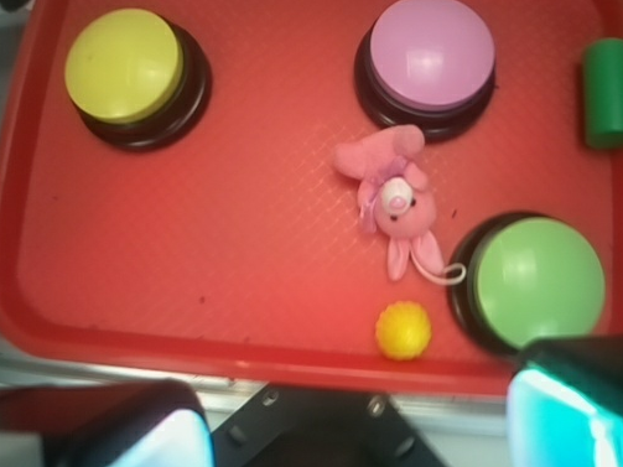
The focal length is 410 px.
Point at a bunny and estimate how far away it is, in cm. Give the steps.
Position in the image: (394, 197)
Opposite edges: (373, 134), (415, 266)
Apparent size = √((415 - 373)² + (266 - 134)²) = 139 px
Physical size ≈ 9.0 cm
Distance = focal length · physical size / apparent size = 410 · 9.0 / 139 = 26.5 cm
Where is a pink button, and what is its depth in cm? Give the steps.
Position in the image: (429, 57)
Opposite edges: (369, 52), (494, 52)
Apparent size = 494 - 369 = 125 px
Physical size ≈ 8.0 cm
Distance = focal length · physical size / apparent size = 410 · 8.0 / 125 = 26.2 cm
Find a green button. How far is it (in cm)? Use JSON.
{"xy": [536, 279], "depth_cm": 23.3}
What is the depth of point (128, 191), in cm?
27.8
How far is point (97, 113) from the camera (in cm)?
25.0
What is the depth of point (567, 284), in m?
0.234
